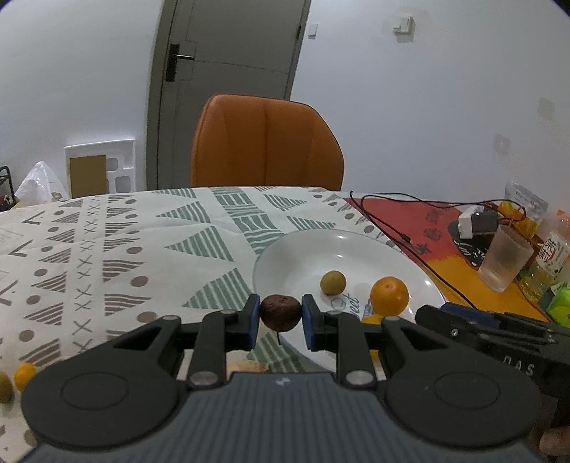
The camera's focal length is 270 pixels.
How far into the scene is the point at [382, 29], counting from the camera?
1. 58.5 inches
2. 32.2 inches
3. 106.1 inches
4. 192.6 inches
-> 2
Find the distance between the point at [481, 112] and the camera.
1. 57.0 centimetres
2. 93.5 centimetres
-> 1
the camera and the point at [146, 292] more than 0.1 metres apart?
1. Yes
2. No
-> 1
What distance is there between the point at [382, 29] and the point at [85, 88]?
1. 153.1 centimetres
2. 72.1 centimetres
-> 1
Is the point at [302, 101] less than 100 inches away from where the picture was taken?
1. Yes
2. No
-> 1
